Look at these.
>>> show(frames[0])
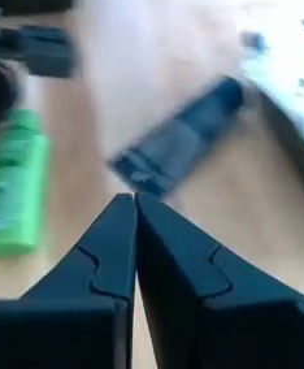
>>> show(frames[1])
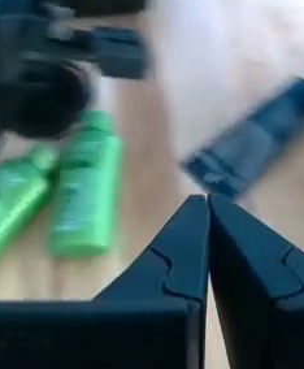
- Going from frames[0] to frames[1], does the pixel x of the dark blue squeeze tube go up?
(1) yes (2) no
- 1
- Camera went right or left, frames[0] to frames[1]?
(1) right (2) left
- 2
